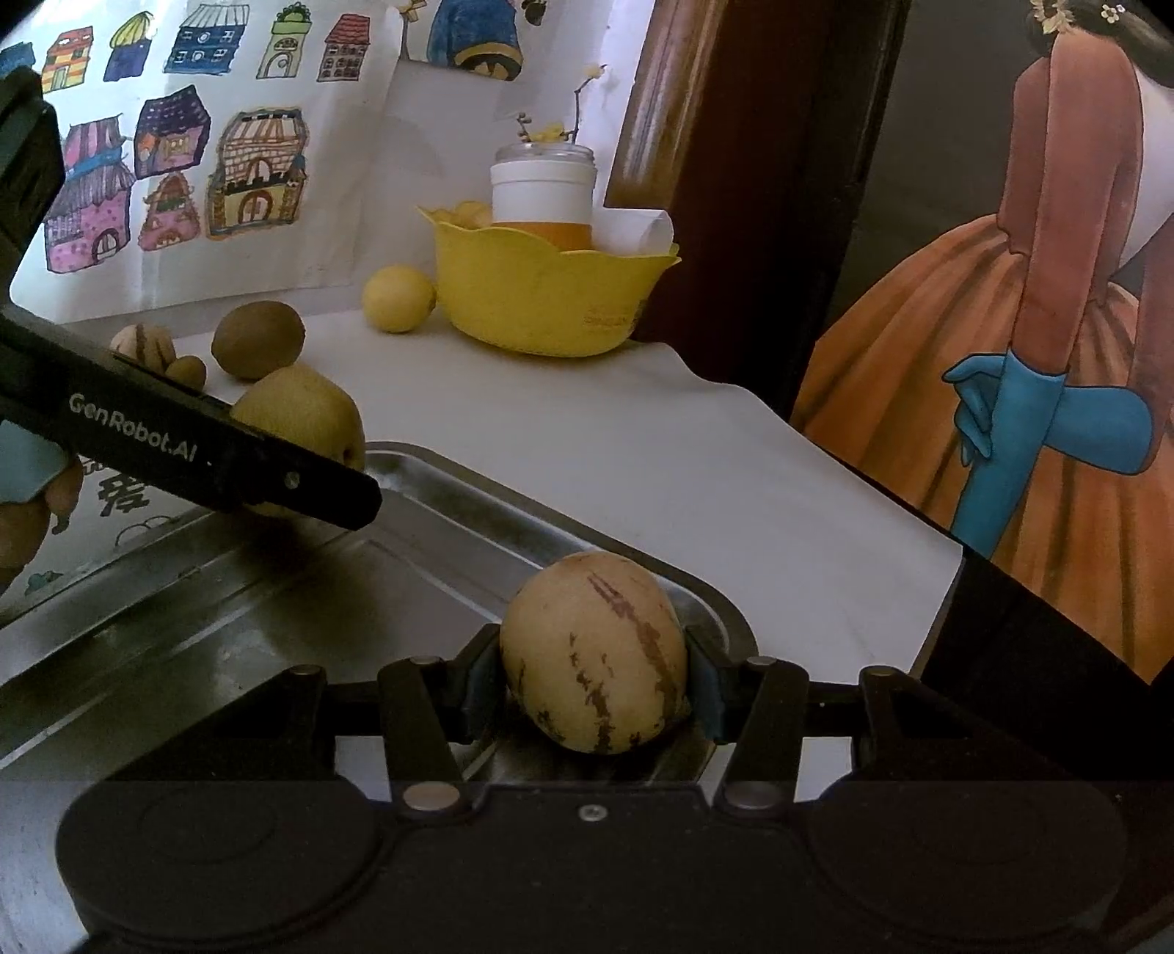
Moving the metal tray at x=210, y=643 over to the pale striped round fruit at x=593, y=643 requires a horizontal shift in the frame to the right.
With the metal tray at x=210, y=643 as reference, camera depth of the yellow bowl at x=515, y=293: farther.
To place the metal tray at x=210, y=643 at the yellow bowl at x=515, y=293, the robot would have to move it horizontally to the right in the image.
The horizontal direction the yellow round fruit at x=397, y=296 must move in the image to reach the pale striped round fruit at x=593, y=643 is right.
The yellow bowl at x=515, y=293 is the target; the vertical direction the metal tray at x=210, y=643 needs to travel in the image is up.
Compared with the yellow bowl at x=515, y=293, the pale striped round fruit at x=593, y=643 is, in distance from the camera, closer.
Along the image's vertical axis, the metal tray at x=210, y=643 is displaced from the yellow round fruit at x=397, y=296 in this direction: down.
